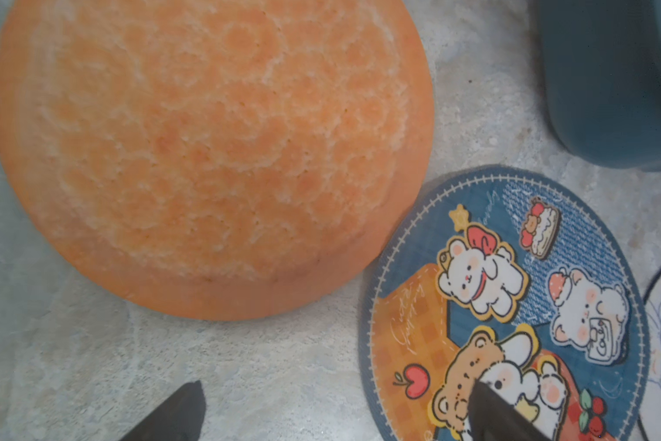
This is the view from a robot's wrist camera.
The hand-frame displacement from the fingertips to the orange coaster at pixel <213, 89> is 6.1 centimetres to the left, 7.7 centimetres up and 8.9 centimetres forward.
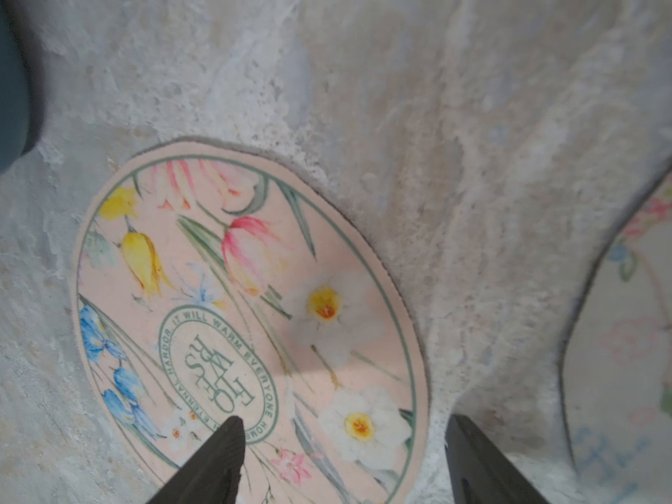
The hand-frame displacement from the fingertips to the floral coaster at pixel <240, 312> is 4.4 centimetres to the left, 1.9 centimetres up and 3.1 centimetres forward.
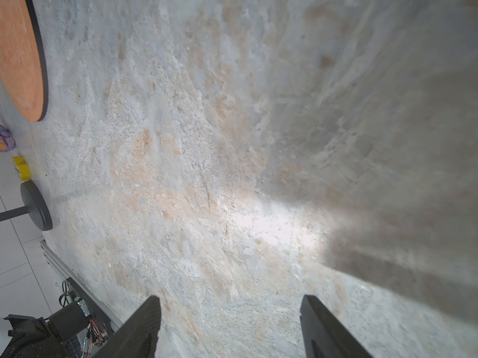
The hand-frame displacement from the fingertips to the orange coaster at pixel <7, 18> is 28.0 centimetres to the left, 15.0 centimetres up and 24.2 centimetres forward.
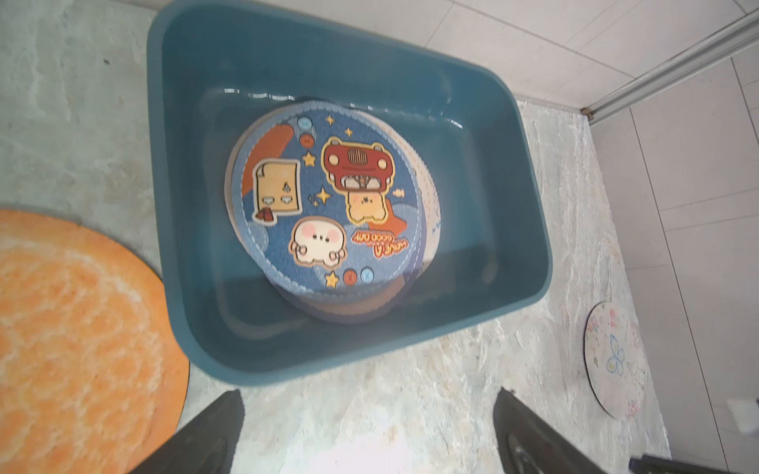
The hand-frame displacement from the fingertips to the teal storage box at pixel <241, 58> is 10.9 centimetres to the left, 11.8 centimetres up and 20.2 centimetres forward.
